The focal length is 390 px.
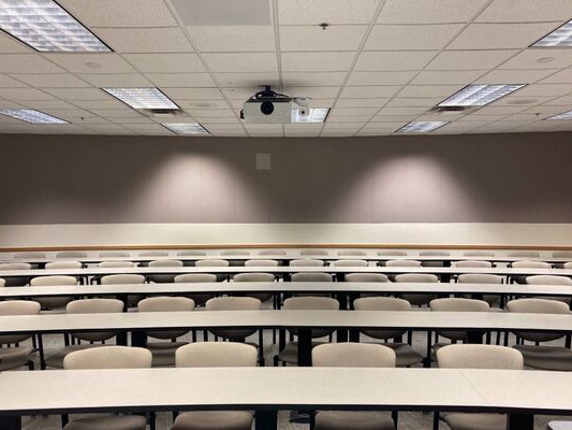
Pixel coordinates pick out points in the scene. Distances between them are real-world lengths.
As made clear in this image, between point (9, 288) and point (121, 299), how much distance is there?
1439mm

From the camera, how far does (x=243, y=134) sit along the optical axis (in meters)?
8.68

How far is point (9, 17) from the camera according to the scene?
3.10 metres

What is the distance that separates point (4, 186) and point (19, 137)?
3.69 feet

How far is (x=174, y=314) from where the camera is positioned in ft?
11.5

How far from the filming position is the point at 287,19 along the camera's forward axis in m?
3.07

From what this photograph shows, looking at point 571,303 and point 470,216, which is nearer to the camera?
point 571,303

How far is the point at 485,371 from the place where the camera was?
231 centimetres

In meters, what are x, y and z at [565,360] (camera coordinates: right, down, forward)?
(2.39, 1.24, 3.39)

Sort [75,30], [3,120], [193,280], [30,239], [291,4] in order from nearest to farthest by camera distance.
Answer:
[291,4] < [75,30] < [193,280] < [3,120] < [30,239]

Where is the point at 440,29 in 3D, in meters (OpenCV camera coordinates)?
(1.28, -1.53, 3.27)

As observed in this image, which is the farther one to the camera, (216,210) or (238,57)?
(216,210)

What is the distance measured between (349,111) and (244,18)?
348cm

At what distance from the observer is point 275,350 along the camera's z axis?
4.79 m

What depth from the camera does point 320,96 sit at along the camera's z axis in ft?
17.5

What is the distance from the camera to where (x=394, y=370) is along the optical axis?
2.32 m

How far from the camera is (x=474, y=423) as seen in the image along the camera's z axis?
2403 mm

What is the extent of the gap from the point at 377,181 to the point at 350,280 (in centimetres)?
411

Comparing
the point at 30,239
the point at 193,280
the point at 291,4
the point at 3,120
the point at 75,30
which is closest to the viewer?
the point at 291,4

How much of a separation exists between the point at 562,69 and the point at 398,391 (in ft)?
13.6

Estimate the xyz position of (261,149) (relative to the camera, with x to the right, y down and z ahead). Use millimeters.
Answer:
(-563, -1477, 8957)

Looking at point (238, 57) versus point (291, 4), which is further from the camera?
point (238, 57)

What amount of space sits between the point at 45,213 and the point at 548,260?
34.4 ft
